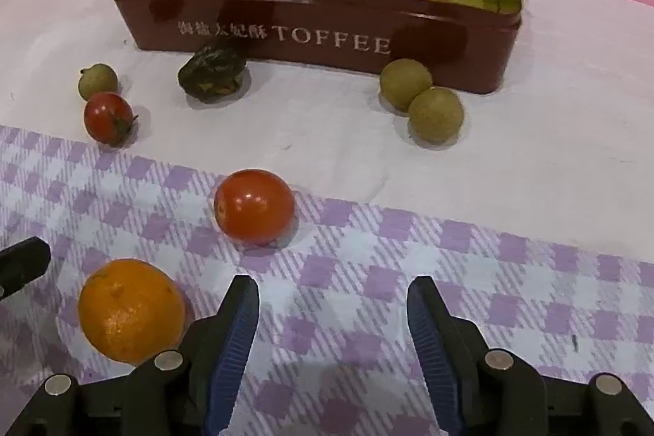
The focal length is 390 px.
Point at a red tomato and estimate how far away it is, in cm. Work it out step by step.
Location: (255, 205)
Edges: (213, 206), (294, 206)
Span in pixels = 294 - 213 = 81 px
Actual span ≈ 3.1 cm
Distance = focal length * actual span / span in pixels = 390 * 3.1 / 81 = 14.9 cm
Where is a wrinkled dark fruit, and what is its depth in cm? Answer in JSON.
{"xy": [213, 74], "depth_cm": 17.8}
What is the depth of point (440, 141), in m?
0.176
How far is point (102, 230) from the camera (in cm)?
16.6
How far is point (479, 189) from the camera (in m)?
0.163
